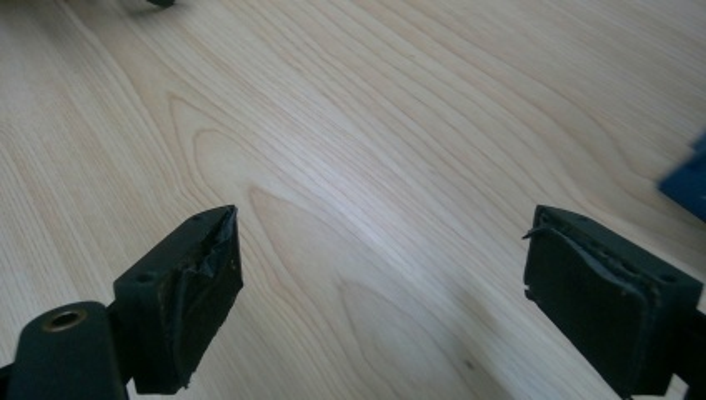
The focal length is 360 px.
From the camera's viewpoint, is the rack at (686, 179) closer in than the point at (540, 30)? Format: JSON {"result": true}
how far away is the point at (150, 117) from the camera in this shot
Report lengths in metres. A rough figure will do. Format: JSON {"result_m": 0.18}
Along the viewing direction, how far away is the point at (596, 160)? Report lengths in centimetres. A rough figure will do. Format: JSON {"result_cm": 15}
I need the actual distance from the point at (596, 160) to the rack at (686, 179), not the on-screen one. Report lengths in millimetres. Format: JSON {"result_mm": 29}
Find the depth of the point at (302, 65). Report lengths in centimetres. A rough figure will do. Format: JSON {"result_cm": 18}
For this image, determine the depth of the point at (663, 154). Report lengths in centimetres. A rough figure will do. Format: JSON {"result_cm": 15}
